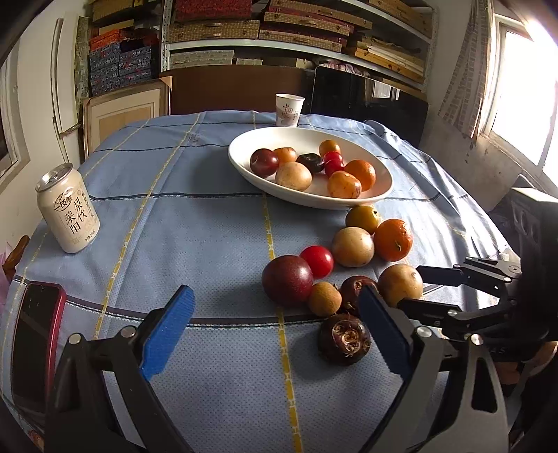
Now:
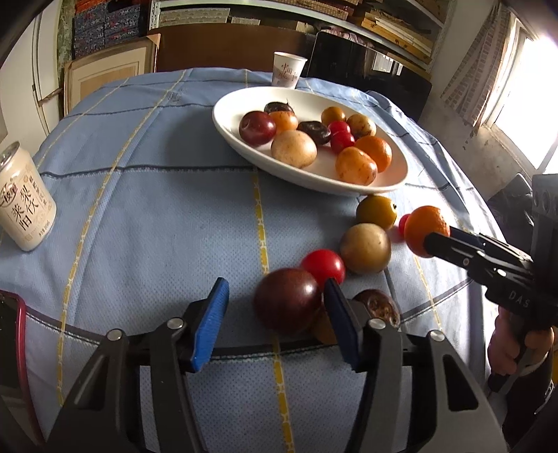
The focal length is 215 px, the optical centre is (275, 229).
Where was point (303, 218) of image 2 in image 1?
[302, 228]
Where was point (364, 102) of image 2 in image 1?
[361, 131]
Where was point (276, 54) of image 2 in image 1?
[277, 96]
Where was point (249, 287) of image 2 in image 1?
[260, 276]
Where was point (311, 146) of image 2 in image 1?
[307, 173]
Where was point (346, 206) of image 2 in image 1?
[338, 218]
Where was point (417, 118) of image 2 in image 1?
[418, 139]
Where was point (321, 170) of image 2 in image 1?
[316, 191]
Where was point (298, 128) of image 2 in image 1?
[297, 160]
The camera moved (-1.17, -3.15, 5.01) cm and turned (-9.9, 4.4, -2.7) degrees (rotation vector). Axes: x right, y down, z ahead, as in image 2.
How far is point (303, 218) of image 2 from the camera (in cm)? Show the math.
Match in image 1: (302, 228)
Lens distortion: small
With the camera's turn undone = (302, 228) rotated by (9.9, -4.4, 2.7) degrees = (287, 191)
Parallax in y = 191 - 218 = -27 px
Pixels from centre = 191 - 229 = -38 px
Depth = (focal length · move down - pixels from centre · move ahead) / parallax = (215 · (-3.15) - (-38) · 5.01) / (-27) = (-677.25 - (-190.38)) / (-27) = -486.87 / (-27) = 18.0 cm
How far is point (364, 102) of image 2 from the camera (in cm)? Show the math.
Match in image 1: (361, 131)
Lens distortion: too large to triangulate
Depth ≈ 50.1 cm
